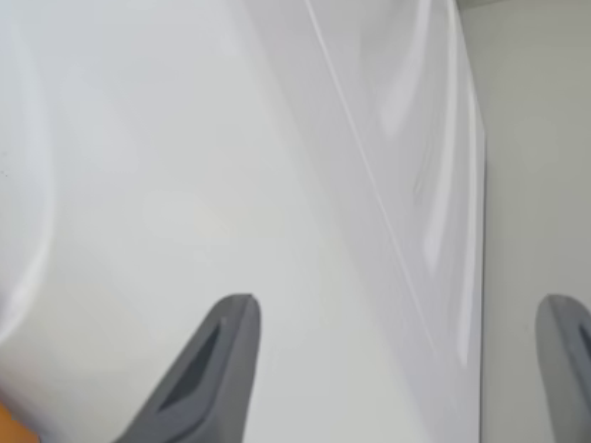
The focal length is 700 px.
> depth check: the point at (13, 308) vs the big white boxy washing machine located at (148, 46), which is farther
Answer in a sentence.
The farther one is the point at (13, 308).
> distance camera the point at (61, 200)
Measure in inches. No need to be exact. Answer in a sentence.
It's 10 inches away.
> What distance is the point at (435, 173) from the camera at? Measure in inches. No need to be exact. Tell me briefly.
Estimated at 16 inches.
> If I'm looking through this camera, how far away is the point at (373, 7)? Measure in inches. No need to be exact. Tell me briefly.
Maybe 12 inches.
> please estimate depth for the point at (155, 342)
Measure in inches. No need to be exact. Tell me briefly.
12 inches, roughly.
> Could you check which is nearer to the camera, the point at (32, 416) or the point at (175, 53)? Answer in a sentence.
The point at (175, 53) is in front.
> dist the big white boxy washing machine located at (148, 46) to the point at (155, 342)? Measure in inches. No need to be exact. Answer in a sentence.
They're about 6 inches apart.
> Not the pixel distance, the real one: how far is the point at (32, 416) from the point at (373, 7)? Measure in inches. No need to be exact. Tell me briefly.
Roughly 11 inches.
